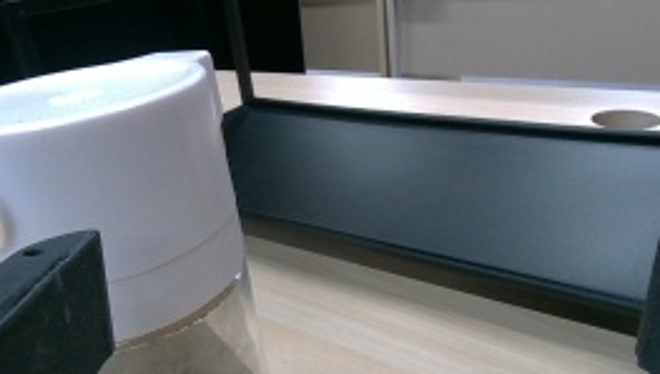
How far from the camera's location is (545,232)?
25.6 centimetres

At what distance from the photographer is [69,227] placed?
0.081 metres

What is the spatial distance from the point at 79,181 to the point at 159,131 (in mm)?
15

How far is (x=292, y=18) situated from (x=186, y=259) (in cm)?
141.2

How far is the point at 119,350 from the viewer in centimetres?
9.8

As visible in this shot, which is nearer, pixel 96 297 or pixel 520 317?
pixel 96 297

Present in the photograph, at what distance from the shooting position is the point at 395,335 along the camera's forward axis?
22.5cm

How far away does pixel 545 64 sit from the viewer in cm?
166.5

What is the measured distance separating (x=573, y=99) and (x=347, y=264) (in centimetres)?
31.8

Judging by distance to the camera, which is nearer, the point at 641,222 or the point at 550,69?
the point at 641,222

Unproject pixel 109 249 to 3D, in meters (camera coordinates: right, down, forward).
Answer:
(-0.037, 0.010, 0.089)

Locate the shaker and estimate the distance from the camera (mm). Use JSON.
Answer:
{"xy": [124, 274], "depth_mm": 92}

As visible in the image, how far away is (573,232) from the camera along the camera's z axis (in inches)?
9.99

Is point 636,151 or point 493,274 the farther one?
point 636,151

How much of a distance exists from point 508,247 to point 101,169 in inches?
8.05

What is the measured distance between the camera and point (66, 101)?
9.0cm

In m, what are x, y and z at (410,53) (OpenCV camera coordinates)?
(0.271, -0.450, 1.878)

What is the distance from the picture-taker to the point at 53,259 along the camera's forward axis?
2.72 inches
